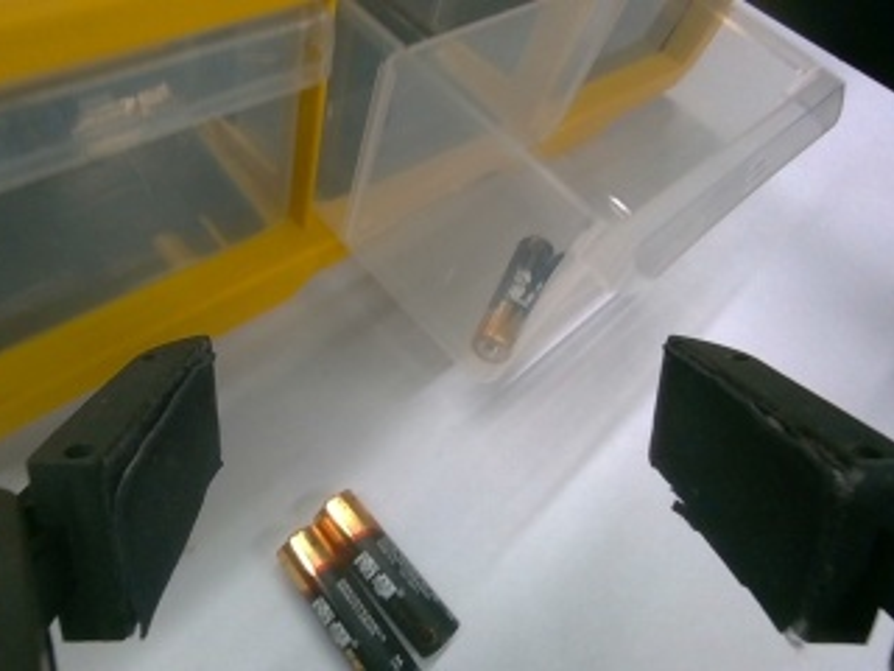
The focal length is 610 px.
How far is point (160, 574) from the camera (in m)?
0.076
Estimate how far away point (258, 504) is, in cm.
18.4
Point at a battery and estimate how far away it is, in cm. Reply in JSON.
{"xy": [364, 546], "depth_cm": 17.2}
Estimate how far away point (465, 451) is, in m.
0.206
